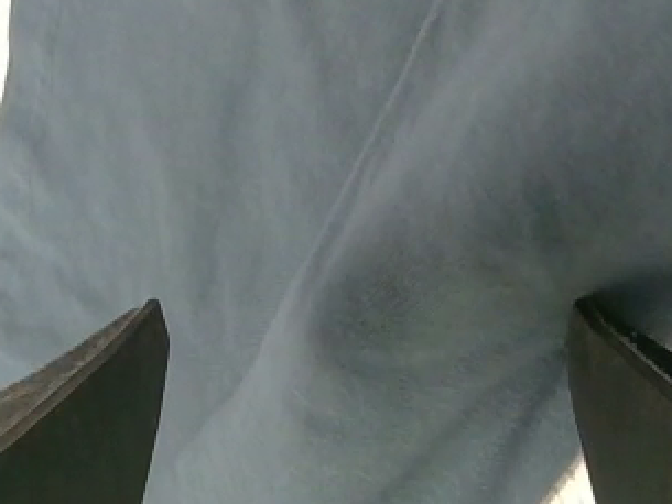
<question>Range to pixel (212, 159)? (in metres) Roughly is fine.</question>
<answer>Approx. 0.23 metres.</answer>
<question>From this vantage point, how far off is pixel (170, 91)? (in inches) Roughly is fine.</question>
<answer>Approx. 9 inches.</answer>
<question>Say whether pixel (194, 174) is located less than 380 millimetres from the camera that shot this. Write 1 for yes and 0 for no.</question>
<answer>1</answer>
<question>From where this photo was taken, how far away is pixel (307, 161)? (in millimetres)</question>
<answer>Approx. 198 millimetres.</answer>
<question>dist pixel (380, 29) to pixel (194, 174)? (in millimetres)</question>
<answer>Approx. 75 millimetres.</answer>
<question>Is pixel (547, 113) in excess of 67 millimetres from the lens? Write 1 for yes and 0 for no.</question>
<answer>1</answer>
